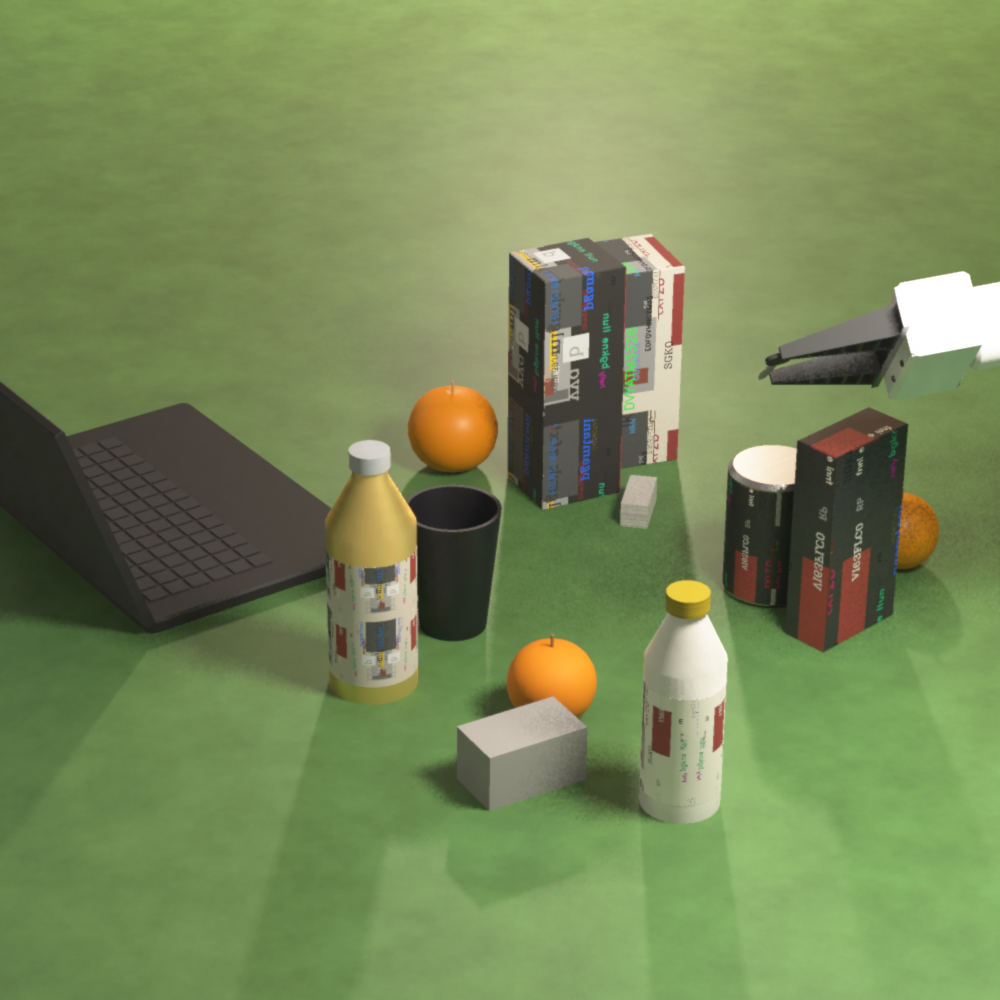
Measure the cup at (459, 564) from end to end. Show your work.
Physical span ~ 12.0 cm
Opposite edges: (452, 485), (467, 639)
Apparent span = sqrt((467 - 452)**2 + (639 - 485)**2) = 155 px
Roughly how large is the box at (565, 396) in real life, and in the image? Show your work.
Physical span ~ 22.1 cm
Opposite edges: (564, 504), (568, 241)
Apparent span = sqrt((568 - 564)**2 + (504 - 241)**2) = 263 px
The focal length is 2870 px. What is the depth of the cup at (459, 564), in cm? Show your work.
Depth = focal length * physical span / apparent span = 2870 * 12.0 / 155 = 222.2 cm
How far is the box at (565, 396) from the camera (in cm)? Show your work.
Depth = focal length * physical span / apparent span = 2870 * 22.1 / 263 = 241.2 cm
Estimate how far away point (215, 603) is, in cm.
224.2
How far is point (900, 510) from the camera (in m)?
2.206
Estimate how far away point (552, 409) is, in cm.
235.7
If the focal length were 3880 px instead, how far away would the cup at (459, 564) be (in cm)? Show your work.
Depth = focal length * physical span / apparent span = 3880 * 12.0 / 155 = 300.4 cm
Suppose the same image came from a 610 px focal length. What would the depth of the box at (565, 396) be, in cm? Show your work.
Depth = focal length * physical span / apparent span = 610 * 22.1 / 263 = 51.3 cm
